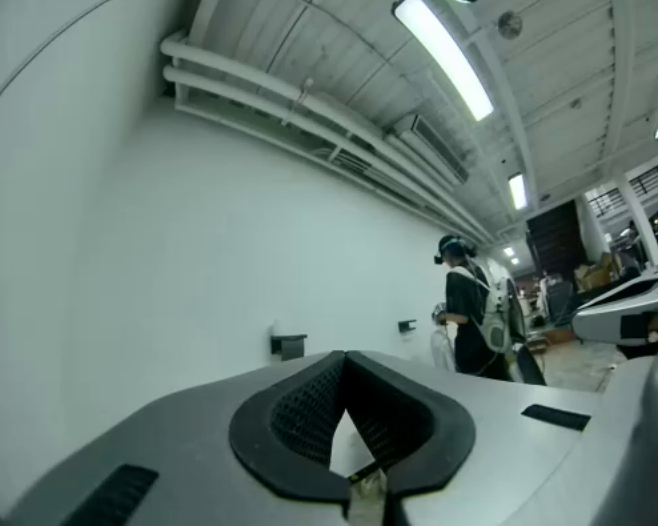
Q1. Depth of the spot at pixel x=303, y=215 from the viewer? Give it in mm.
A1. Approx. 1635 millimeters.

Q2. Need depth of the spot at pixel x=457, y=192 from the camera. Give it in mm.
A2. Approx. 2822 millimeters.

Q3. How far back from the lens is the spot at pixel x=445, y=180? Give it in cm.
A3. Approx. 231.7 centimeters.

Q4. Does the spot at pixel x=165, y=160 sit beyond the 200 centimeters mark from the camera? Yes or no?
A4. No.

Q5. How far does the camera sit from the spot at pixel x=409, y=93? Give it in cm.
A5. Approx. 140.3 centimeters.

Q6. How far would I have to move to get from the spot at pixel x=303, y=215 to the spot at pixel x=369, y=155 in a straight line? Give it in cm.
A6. Approx. 92.6 centimeters.

